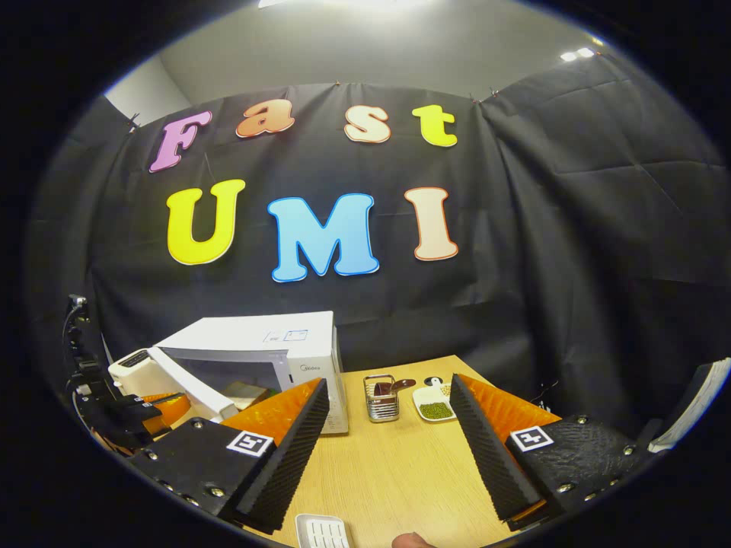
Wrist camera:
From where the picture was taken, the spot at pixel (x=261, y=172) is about 74cm away.
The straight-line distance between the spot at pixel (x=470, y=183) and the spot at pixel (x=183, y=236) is 111cm.
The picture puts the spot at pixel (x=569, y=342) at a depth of 60cm.
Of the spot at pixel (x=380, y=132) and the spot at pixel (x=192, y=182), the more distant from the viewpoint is the spot at pixel (x=380, y=132).
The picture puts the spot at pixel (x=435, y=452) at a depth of 32cm.
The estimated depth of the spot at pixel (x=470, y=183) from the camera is 86cm.
